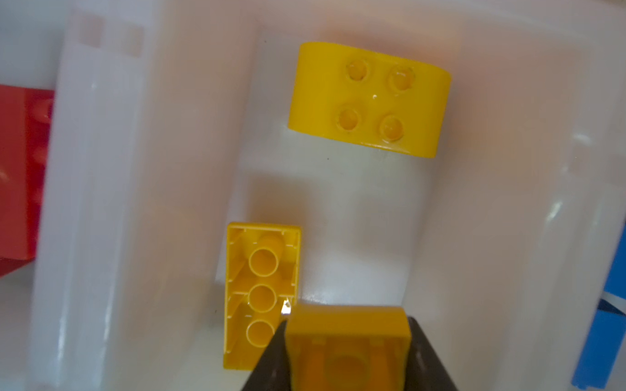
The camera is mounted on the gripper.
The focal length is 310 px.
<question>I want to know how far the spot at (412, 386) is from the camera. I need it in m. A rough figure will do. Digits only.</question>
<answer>0.08</answer>
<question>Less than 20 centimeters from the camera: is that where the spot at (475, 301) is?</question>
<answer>Yes.</answer>
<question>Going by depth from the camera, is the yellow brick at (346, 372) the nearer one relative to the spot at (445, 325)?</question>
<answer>Yes.</answer>
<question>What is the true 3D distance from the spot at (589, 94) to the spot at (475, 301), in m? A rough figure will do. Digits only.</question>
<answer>0.06</answer>
